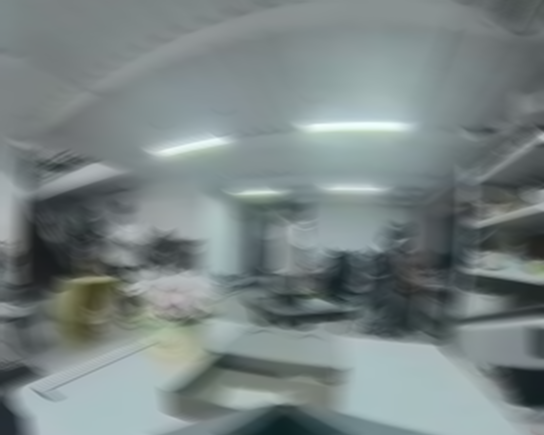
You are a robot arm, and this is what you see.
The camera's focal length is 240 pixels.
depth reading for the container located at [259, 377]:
36 cm
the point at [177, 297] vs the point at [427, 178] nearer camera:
the point at [177, 297]
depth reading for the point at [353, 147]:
400 cm
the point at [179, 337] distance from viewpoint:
43 cm
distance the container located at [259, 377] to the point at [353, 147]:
414 cm
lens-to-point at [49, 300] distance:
331 cm
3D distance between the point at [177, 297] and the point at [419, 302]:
370 cm
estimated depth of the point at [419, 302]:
308 cm
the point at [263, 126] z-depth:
364 cm
